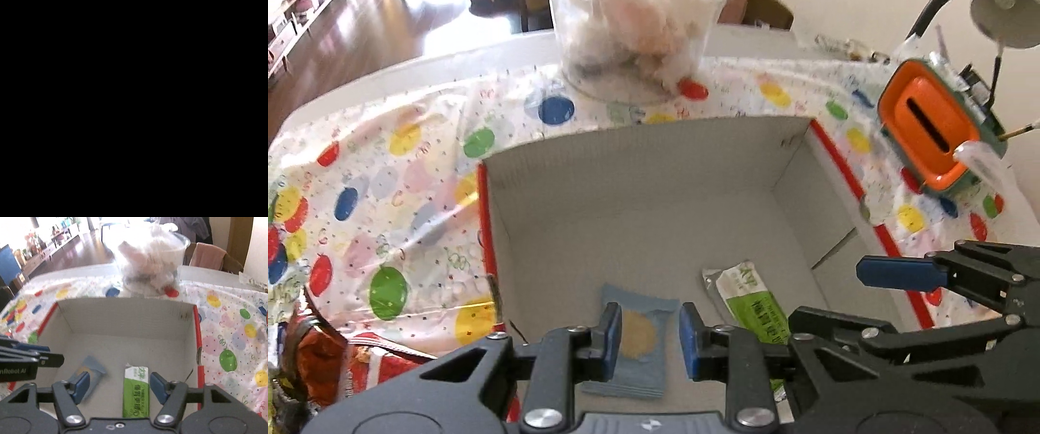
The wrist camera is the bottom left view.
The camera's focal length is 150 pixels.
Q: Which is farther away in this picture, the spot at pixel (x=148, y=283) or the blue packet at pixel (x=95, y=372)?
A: spot at pixel (x=148, y=283)
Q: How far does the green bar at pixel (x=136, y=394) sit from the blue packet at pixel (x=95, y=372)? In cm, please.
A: 8.9
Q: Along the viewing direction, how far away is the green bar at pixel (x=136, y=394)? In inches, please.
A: 9.5
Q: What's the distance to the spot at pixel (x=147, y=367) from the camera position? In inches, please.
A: 10.8
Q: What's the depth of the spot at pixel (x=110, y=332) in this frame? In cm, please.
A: 34.6
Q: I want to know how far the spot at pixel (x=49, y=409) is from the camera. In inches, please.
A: 8.7
